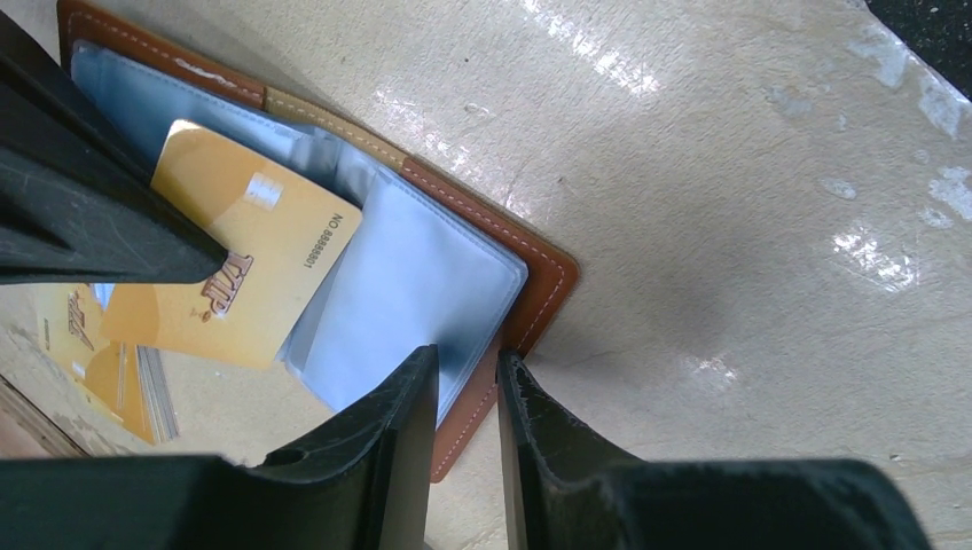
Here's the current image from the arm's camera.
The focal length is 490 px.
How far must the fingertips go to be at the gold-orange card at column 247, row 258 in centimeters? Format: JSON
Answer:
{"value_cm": 7.5}
